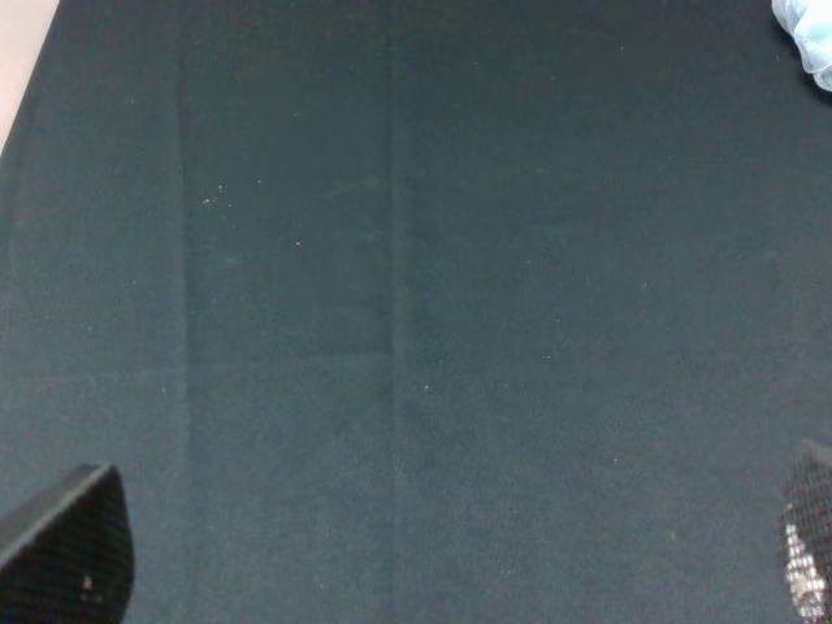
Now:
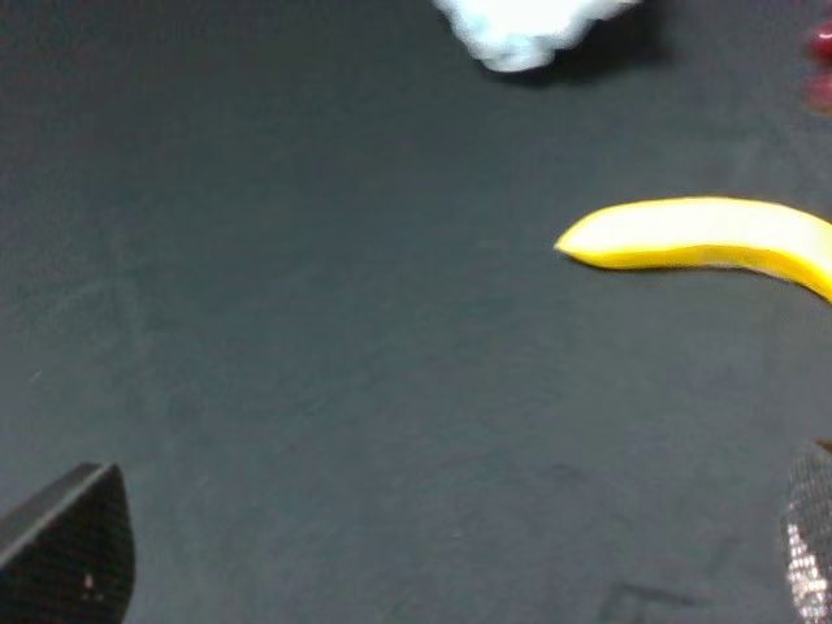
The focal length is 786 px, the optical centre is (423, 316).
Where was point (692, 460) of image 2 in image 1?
out of view
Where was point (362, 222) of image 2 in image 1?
[646, 198]
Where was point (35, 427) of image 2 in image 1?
[287, 286]
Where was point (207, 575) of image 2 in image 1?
[402, 475]
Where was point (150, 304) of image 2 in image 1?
[419, 213]
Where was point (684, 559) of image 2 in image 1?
out of view
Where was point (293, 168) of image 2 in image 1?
[590, 129]
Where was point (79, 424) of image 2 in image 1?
[326, 297]
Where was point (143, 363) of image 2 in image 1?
[398, 262]
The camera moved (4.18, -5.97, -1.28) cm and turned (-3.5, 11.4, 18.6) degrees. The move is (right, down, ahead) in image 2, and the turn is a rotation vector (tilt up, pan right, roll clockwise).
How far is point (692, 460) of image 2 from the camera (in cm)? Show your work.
Match in image 1: out of view, so can't triangulate
Depth ≈ 40.5 cm
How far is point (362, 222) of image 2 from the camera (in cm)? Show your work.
Match in image 1: (646, 198)
Lens distortion: small
Corrected for the turn = (646, 198) rotated by (3.5, -11.4, -18.6) degrees = (433, 114)
Disparity in y = 114 − 222 = -108 px
Pixels from centre = 114 − 316 = -202 px
Depth = (focal length × move down − pixels from centre × move ahead) ÷ disparity = (786 × (-5.97) − (-202) × (-1.28)) ÷ (-108) = (-4692.42 − 258.56) ÷ (-108) = -4950.98 ÷ (-108) = 45.8 cm
